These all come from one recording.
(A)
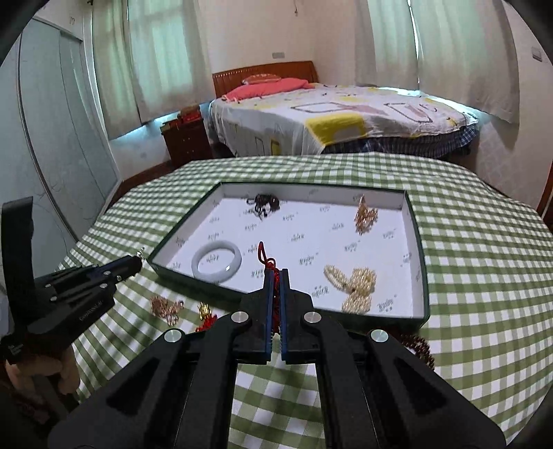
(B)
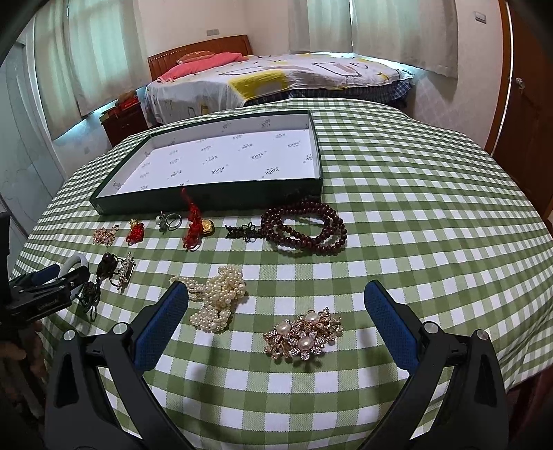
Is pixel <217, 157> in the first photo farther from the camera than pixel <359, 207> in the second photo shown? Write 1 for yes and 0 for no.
1
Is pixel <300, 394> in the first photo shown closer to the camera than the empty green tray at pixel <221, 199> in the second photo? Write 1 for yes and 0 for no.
1
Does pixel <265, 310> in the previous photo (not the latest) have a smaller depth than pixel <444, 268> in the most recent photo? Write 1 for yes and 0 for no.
1
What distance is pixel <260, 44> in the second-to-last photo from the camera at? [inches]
77.8in
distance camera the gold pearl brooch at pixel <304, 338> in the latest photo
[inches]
4.6in
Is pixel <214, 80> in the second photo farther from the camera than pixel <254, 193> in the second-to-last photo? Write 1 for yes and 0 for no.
1
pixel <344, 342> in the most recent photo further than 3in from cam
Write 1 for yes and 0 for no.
1
